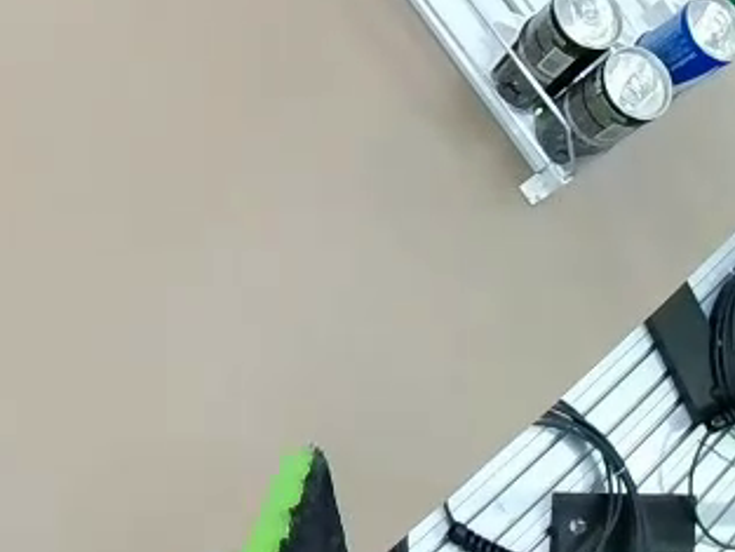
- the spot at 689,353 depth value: 0.792m
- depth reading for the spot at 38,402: 0.520m
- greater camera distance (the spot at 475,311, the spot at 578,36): the spot at 475,311
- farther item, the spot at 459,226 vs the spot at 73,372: the spot at 459,226
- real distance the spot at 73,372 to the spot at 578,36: 0.391m
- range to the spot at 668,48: 0.549m
